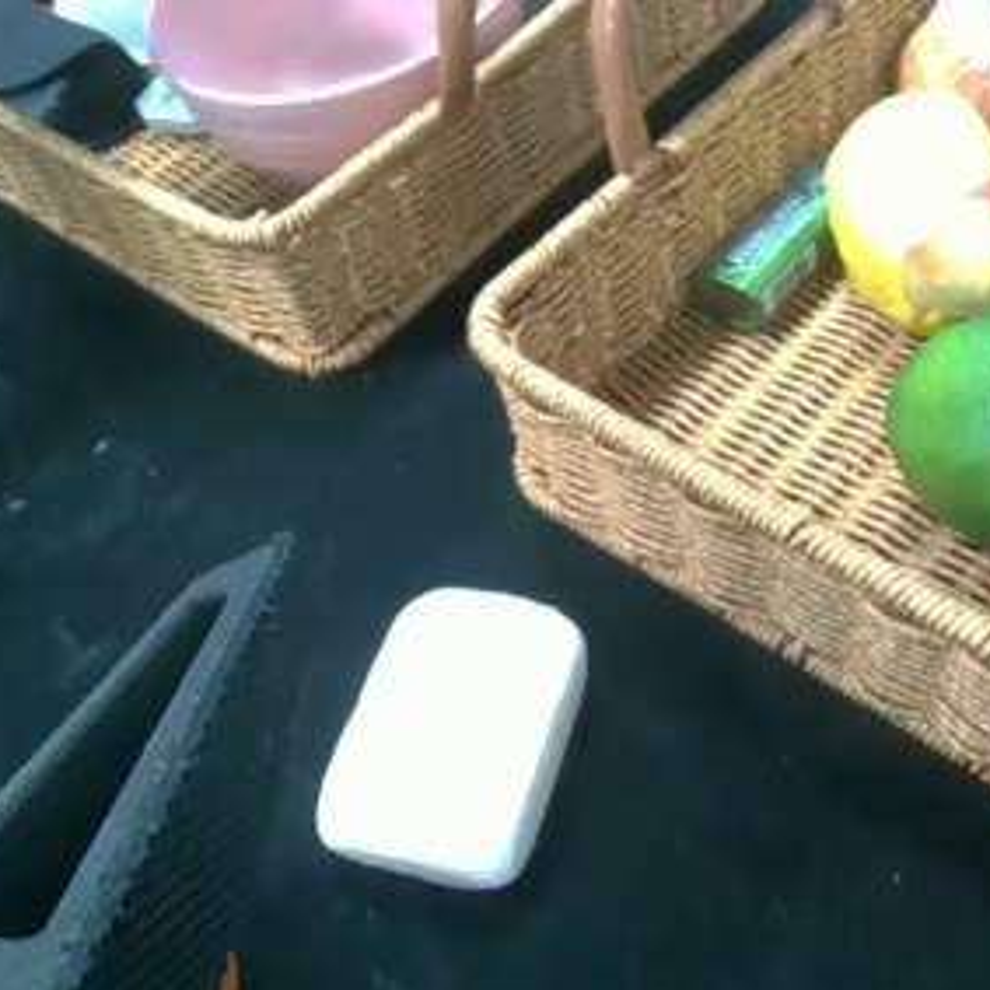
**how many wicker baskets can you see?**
two baskets

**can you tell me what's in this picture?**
a smooth white block sits on a dark surface near a dark gripper finger, with woven containers behind it holding a pink bowl-like item, a green packet and some round yellow and green things that look like fruit.

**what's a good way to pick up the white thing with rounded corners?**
grip it gently across its narrower sides, since its surface looks smooth and could slip.

